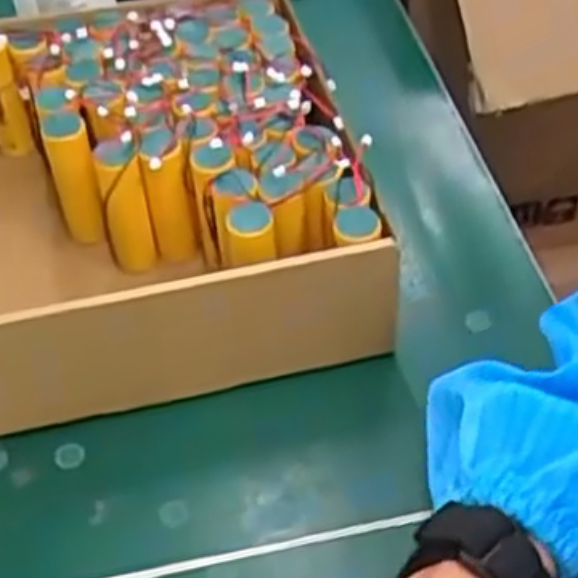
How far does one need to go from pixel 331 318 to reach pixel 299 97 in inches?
4.86

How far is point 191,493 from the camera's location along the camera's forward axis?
0.449 metres

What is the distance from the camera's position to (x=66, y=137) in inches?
20.40

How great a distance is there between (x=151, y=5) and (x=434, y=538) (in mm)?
371

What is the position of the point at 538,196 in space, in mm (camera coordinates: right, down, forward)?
(226, -83, 914)

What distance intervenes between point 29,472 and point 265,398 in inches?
4.48

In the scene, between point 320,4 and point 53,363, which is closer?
point 53,363

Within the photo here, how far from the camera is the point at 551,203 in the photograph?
3.038ft

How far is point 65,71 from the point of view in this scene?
55.5 centimetres

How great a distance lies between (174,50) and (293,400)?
0.209 meters

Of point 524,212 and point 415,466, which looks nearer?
point 415,466

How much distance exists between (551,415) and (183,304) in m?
0.169

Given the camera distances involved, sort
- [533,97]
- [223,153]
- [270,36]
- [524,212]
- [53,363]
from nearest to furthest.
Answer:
[53,363]
[223,153]
[270,36]
[533,97]
[524,212]

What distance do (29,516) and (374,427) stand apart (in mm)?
159

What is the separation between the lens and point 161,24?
575 mm

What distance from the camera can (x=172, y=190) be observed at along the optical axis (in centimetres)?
51.7

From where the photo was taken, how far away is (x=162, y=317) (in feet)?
1.453

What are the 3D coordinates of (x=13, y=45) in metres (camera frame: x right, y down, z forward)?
(-0.149, -0.131, 0.572)

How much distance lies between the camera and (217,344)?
0.460 meters

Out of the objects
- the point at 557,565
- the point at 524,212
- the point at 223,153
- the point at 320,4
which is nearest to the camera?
the point at 557,565

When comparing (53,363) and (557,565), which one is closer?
(557,565)

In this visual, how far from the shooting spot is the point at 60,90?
546mm

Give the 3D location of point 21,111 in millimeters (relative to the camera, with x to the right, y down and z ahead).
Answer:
(-148, -98, 581)
